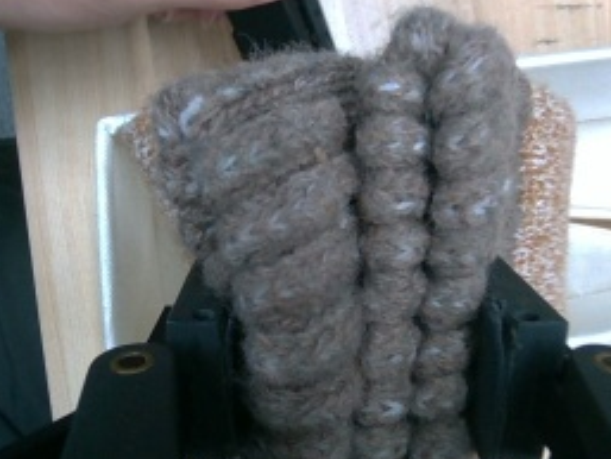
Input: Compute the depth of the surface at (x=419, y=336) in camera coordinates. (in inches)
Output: Looks like 3.3in.
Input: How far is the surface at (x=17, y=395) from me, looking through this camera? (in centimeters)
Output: The depth is 29.2cm.
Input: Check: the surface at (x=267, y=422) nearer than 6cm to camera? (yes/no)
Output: No.
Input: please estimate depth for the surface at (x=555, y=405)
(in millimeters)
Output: The camera is 74mm from the surface at (x=555, y=405).
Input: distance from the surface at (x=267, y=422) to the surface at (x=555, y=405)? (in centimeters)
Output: Just about 4.2cm.
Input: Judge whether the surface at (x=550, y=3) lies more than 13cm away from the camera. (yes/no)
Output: Yes.
